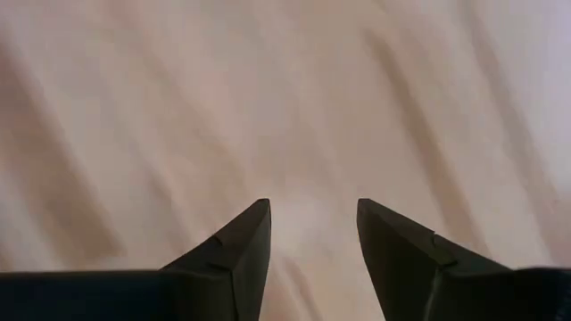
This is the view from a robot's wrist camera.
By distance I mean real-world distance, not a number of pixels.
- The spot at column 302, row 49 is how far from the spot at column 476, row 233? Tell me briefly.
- Roughly 13.7 cm in a straight line.
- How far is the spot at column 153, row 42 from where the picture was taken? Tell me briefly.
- Roughly 15.6 cm.
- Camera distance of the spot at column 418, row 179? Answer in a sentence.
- It's roughly 15.6 cm from the lens.
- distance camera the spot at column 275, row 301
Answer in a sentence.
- The depth is 17.3 cm.
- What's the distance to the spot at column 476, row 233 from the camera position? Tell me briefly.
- Somewhere near 15.8 cm.
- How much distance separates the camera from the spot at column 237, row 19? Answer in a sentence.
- It's roughly 15.1 cm from the lens.
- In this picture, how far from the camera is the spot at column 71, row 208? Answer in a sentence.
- I'd say 17.4 cm.
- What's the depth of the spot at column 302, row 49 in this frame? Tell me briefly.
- 15.1 cm from the camera.
